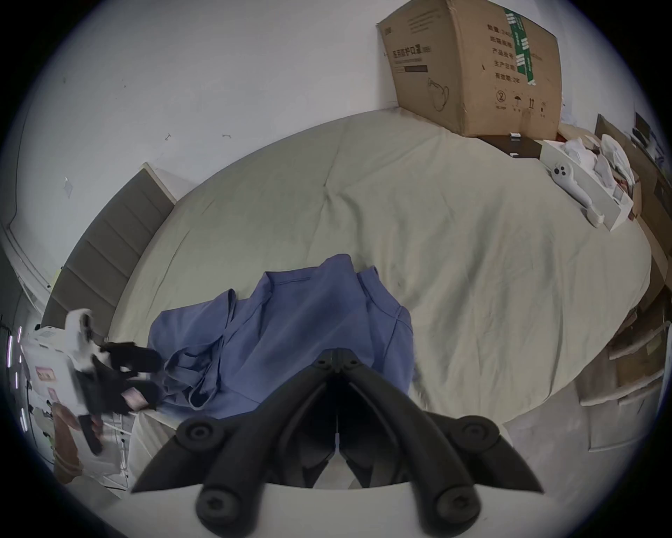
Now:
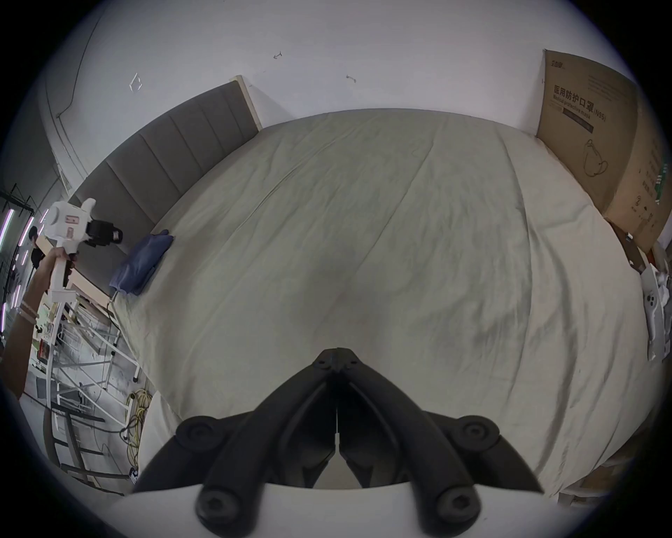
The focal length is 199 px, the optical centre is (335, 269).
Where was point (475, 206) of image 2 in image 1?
[284, 204]
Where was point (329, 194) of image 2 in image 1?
[201, 243]
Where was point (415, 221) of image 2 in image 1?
[240, 237]
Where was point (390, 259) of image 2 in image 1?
[222, 268]
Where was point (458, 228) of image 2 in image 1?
[265, 227]
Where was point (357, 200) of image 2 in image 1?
[214, 239]
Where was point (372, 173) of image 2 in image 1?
[226, 215]
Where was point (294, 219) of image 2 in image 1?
[184, 267]
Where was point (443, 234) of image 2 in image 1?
[254, 237]
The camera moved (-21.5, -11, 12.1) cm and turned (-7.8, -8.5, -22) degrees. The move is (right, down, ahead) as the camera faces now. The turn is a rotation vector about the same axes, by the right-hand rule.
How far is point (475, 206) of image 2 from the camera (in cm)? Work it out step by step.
Same point in image 1: (284, 204)
Lens distortion: too large to triangulate
Estimated depth ≈ 26.9 cm
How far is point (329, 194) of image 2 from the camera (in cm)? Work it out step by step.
Same point in image 1: (201, 243)
Lens distortion: too large to triangulate
Estimated depth ≈ 35.0 cm
